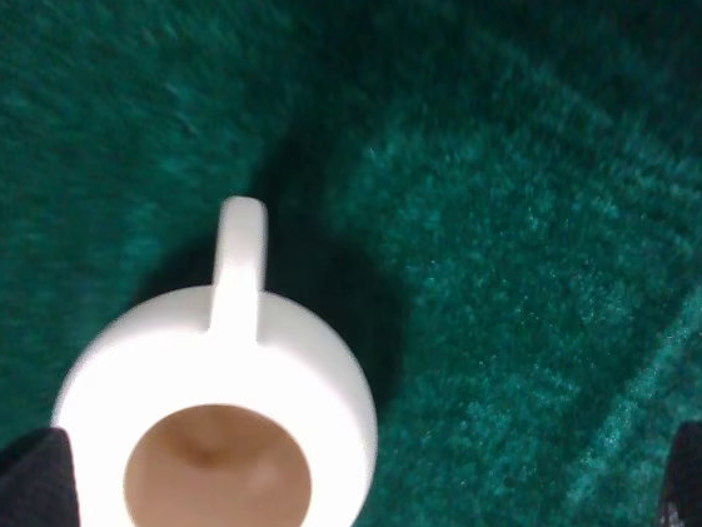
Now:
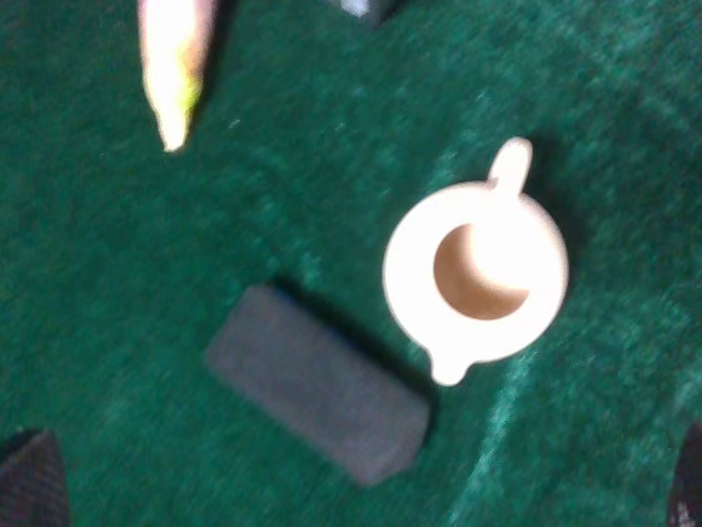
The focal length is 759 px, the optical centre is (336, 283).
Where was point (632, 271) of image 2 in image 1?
[485, 336]
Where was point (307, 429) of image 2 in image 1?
out of view
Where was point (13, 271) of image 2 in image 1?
out of view
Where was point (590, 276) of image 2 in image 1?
[422, 357]
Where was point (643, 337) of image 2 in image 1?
[514, 427]
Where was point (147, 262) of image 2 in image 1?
out of view
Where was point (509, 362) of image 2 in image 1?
hidden
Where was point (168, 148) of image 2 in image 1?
out of view
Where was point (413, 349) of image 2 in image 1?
hidden
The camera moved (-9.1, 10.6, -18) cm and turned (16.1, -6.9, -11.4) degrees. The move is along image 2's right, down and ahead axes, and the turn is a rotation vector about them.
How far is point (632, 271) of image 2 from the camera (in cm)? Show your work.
Match in image 1: (485, 336)
Lens distortion: small
Corrected for the turn = (485, 336) rotated by (-16.1, 6.9, 11.4) degrees = (559, 607)
Parallax in y = 607 - 271 = 336 px
Pixels from centre = 607 - 283 = 324 px
Depth = (focal length * move down - pixels from centre * move ahead) / parallax = (759 * 10.6 - 324 * (-18)) / 336 = (8045.4 - (-5832)) / 336 = 13877.4 / 336 = 41.3 cm
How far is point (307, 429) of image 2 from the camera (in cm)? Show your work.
Match in image 1: out of view, so can't triangulate
Depth by eye: about 39.3 cm
